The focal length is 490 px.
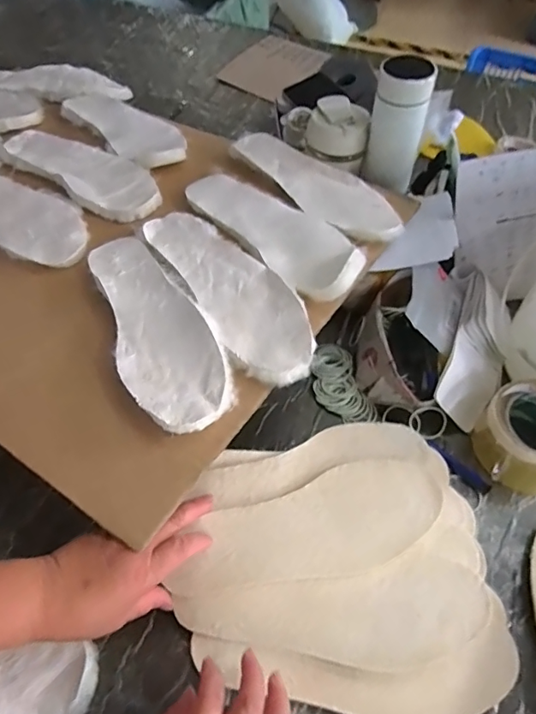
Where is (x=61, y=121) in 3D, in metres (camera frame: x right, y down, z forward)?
(-0.325, -0.369, 0.776)

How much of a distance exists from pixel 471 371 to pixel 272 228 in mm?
276

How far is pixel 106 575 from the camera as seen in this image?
374 millimetres

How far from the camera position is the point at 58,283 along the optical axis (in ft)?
1.805

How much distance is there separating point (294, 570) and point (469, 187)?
0.446m

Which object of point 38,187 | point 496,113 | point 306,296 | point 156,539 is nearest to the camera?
point 156,539

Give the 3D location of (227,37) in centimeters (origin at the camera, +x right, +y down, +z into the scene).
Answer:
(-8.6, -67.7, 104.7)

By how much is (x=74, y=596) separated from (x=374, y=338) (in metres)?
0.389

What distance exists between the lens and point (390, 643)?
0.414 meters

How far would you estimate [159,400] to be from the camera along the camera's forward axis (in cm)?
43.4

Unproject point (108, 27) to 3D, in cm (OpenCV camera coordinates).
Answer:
(-33.1, -68.2, 102.4)

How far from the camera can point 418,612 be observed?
1.393 ft

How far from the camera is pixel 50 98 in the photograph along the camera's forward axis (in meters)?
0.800

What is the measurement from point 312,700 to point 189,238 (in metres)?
0.468

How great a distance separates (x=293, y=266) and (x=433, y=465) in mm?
254

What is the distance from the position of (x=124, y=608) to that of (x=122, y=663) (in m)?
0.078

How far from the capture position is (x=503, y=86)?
0.927 metres

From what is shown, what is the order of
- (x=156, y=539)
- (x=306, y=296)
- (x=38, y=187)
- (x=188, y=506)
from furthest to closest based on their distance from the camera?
(x=38, y=187) → (x=306, y=296) → (x=188, y=506) → (x=156, y=539)

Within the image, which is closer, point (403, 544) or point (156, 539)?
point (156, 539)

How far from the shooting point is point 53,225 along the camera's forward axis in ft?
1.951

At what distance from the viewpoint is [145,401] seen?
432mm

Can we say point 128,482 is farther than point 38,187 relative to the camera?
No

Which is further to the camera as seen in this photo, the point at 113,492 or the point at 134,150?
the point at 134,150
